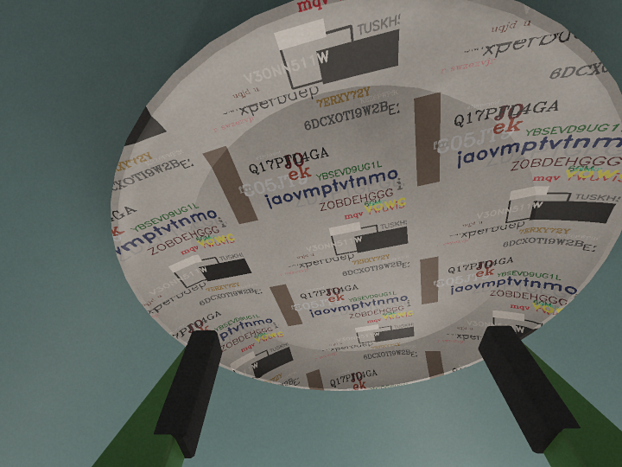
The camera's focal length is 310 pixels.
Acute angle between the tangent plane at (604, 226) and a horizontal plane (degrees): 35
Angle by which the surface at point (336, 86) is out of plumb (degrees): 70
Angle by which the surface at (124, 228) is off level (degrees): 40
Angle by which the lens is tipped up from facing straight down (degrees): 38
